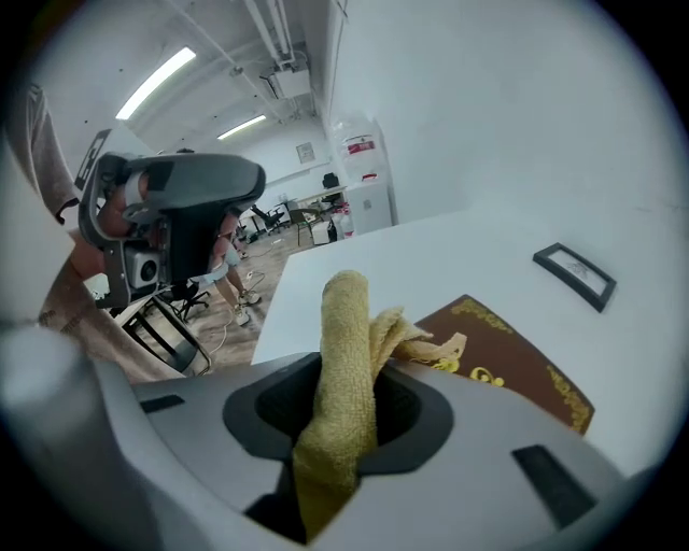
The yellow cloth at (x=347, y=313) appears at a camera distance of 0.087 metres.
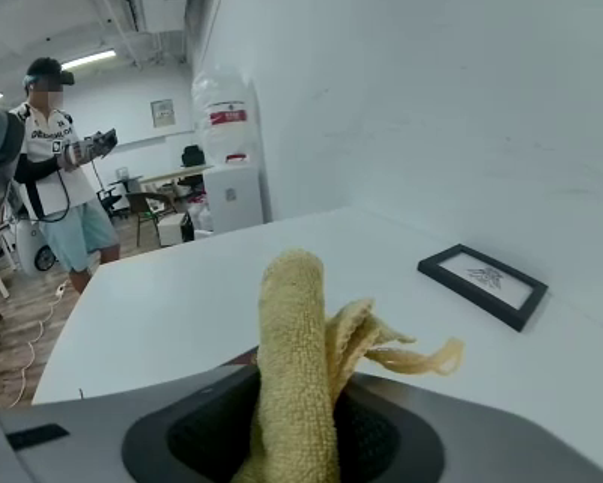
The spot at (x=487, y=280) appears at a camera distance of 0.258 metres.
